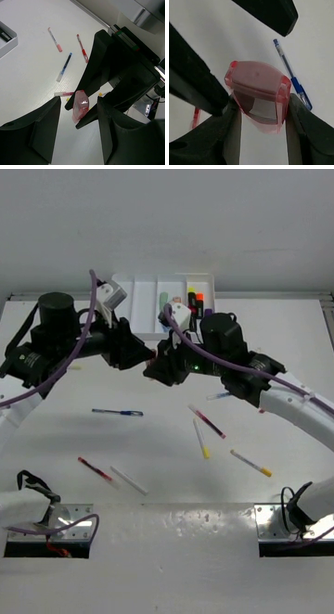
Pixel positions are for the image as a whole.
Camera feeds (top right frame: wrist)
- Would you say the point at column 212, row 11 is behind the stubby pink translucent highlighter at column 258, row 86, depth-wise, from the camera's view?
- Yep.
- What's the z-distance of the point at column 278, row 60 from the camera?
- ~45.2 cm.
- Give the depth of the point at column 268, row 159 relative to the camera.
- ~41.1 cm.
- Estimate how far from the lens the point at column 279, row 48 is.
- ~45.5 cm.
